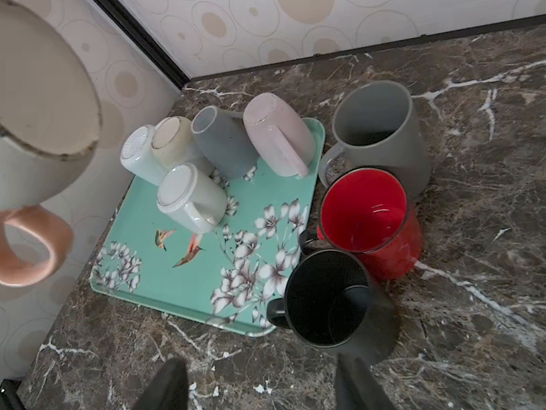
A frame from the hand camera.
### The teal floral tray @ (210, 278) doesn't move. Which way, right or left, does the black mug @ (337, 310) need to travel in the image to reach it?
left

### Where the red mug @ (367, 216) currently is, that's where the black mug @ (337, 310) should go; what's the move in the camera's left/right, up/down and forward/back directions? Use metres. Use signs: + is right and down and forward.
(+0.040, -0.094, +0.024)

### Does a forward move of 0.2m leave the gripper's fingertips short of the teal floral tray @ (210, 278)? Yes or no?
yes

